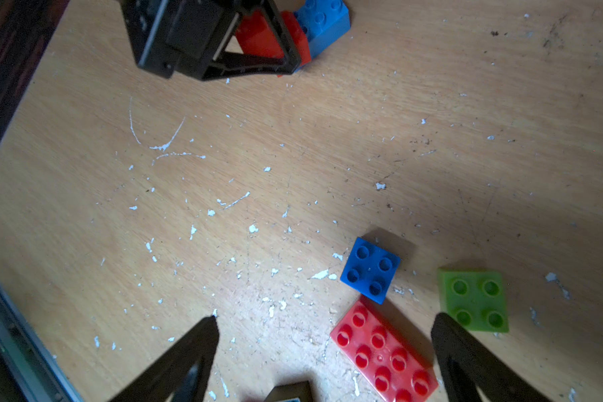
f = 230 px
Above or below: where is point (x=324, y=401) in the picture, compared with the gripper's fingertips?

below

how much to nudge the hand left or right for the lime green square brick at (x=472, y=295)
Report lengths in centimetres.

9 cm right

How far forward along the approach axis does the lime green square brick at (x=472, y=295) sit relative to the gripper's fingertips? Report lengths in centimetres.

3 cm

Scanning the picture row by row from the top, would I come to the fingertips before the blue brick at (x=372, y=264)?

no

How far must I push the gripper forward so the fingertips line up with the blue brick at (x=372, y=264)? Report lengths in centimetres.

6 cm

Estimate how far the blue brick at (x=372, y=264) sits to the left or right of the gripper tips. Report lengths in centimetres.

4 cm right

